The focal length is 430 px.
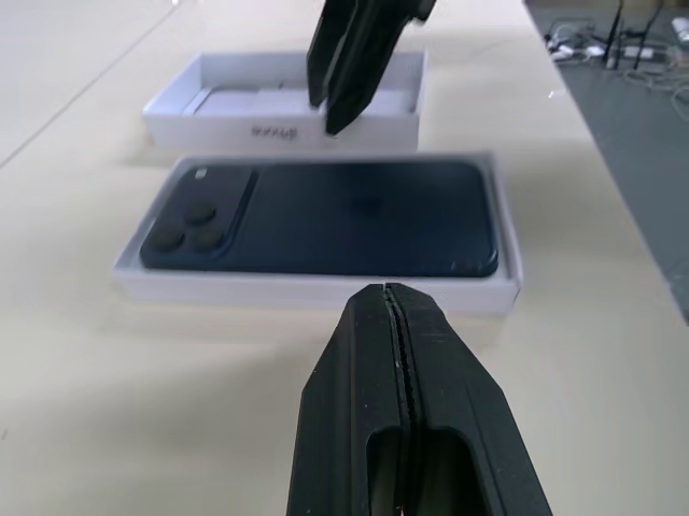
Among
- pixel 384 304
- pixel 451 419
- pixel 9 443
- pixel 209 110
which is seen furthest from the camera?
pixel 209 110

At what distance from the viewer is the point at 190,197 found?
20.1cm

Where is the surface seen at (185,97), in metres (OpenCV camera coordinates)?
(-0.119, -0.122, 0.316)

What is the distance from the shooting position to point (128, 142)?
0.294 metres

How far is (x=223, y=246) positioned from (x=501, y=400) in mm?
141

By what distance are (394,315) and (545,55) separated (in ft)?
1.209

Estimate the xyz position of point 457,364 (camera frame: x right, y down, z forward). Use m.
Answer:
(0.018, 0.017, 0.067)

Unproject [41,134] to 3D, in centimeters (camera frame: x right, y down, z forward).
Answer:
(-22.2, -9.2, 30.7)

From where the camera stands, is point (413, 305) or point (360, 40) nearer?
point (413, 305)

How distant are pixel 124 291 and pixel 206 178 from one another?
6.6cm

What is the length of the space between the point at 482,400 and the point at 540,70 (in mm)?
351

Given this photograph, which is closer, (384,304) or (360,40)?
(384,304)

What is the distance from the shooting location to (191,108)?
1.047 ft

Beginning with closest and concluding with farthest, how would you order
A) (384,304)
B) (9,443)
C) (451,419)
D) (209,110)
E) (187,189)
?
(451,419) → (384,304) → (9,443) → (187,189) → (209,110)

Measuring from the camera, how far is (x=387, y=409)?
0.059m

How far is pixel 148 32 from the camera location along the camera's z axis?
463mm

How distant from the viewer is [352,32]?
0.633ft

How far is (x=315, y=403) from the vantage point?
63 millimetres

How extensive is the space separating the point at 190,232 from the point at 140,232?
2.9cm

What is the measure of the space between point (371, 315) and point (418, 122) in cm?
19.3

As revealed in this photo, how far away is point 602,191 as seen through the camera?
8.98 inches

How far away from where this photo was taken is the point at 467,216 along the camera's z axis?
0.185 meters

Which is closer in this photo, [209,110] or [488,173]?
[488,173]
